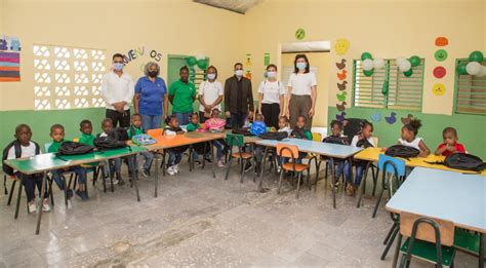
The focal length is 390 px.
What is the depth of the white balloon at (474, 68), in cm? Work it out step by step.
Opposite edges: (465, 67), (481, 67)
Physical size ≈ 26.1 cm
Size in the image = 481 - 465 = 16 px
Depth = focal length × physical size / size in the image = 390 × 26.1 / 16 = 636.2 cm
